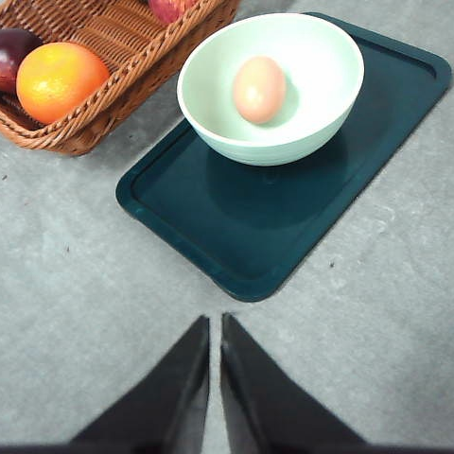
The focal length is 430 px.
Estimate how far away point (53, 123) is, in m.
0.33
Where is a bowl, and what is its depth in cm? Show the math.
Pixel: (318, 57)
Opposite edges: (202, 138), (344, 32)
Apparent size = √((344 − 202)² + (138 − 32)²) = 177 px
True size ≈ 13.4 cm
Depth = focal length × true size / apparent size = 430 × 13.4 / 177 = 32.6 cm
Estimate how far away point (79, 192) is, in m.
0.37
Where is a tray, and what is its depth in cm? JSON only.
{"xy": [247, 222], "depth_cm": 32.2}
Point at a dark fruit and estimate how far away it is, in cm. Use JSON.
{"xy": [1, 51], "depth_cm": 37.7}
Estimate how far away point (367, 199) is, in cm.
31.9
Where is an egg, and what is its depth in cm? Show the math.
Pixel: (259, 82)
Opposite edges: (259, 56), (259, 123)
Apparent size = 123 − 56 = 67 px
True size ≈ 5.5 cm
Depth = focal length × true size / apparent size = 430 × 5.5 / 67 = 35.3 cm
